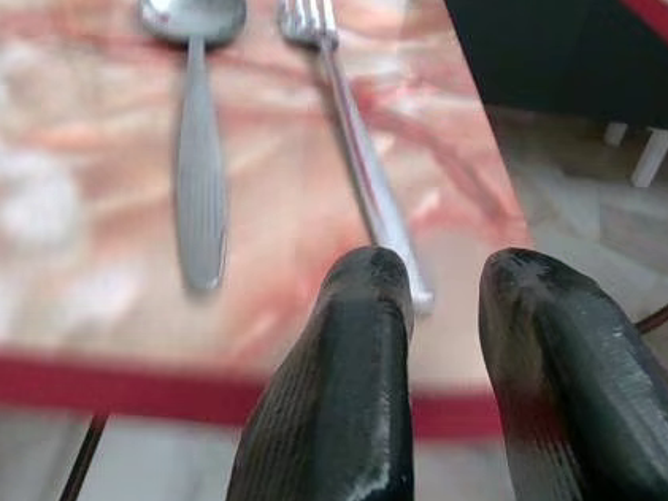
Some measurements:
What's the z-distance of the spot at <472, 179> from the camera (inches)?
approximately 7.4 in
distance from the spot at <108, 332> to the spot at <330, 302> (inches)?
approximately 2.7 in
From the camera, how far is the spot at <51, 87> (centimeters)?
approximately 19.8 cm
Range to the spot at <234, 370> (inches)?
approximately 5.1 in
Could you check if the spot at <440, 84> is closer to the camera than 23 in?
yes
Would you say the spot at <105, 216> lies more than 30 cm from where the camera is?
no
